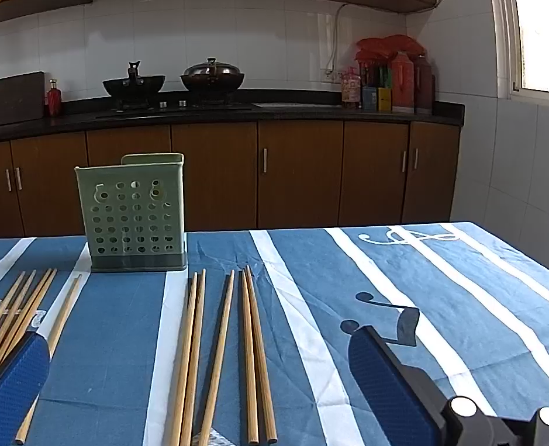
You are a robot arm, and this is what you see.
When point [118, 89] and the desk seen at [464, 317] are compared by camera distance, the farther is point [118, 89].
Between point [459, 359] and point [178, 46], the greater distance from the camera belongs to point [178, 46].
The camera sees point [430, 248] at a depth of 57.8 cm.
